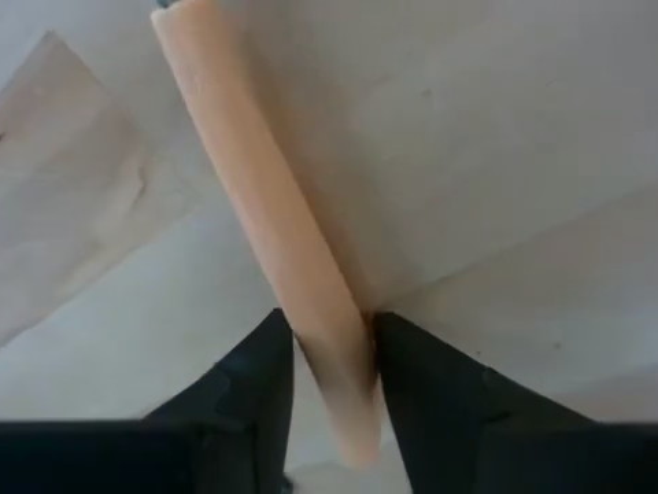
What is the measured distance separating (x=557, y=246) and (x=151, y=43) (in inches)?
3.31

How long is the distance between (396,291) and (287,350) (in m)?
0.029

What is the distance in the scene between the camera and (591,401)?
0.362 ft

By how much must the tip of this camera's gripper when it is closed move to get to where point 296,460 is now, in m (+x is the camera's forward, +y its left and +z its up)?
(0.029, 0.012, -0.047)

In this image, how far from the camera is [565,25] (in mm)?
69

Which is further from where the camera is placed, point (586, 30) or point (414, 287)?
point (414, 287)

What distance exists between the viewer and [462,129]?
0.258 ft

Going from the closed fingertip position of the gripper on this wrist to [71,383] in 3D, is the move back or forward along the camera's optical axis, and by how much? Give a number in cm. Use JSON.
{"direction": "forward", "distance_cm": 2.2}

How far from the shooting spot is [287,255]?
0.277 feet

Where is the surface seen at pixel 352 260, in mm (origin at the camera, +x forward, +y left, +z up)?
(96, -5, -3)

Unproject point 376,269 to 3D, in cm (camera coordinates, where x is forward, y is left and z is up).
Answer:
(9.6, -1.0, -0.5)

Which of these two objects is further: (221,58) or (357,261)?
(357,261)

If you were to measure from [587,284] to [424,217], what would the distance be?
36 mm

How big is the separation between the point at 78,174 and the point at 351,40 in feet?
0.207

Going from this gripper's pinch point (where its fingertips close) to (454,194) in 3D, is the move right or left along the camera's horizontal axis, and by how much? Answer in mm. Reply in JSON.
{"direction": "right", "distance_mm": 21}

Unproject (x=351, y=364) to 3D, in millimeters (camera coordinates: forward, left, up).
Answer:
(96, -5, -25)

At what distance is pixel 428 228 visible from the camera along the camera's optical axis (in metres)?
0.090

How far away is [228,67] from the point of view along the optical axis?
0.236 feet

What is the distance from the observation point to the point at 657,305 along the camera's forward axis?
9.4 centimetres

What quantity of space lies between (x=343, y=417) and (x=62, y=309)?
0.261ft

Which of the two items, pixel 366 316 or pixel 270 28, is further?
pixel 366 316

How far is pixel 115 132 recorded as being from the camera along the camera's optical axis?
85 mm

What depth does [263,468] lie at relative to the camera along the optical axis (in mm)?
63

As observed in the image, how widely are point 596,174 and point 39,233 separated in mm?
119

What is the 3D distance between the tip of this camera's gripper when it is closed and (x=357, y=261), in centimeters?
2.2
